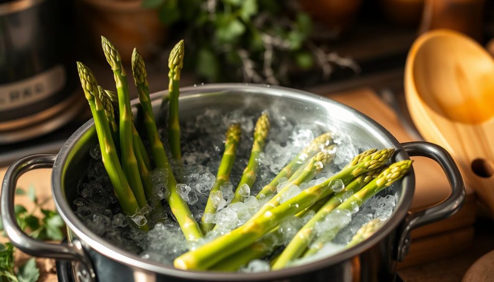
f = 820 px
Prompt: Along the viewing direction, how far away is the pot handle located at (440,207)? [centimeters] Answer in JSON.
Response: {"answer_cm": 59.7}

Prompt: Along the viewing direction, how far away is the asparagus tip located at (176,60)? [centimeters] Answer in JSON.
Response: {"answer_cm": 67.1}

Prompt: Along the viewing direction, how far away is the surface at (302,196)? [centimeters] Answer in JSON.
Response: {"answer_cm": 61.0}

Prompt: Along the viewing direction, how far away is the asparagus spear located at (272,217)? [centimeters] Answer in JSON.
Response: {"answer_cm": 59.1}

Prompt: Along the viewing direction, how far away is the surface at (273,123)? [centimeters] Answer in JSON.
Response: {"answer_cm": 73.6}

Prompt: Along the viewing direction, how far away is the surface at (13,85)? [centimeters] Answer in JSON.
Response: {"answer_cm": 86.5}

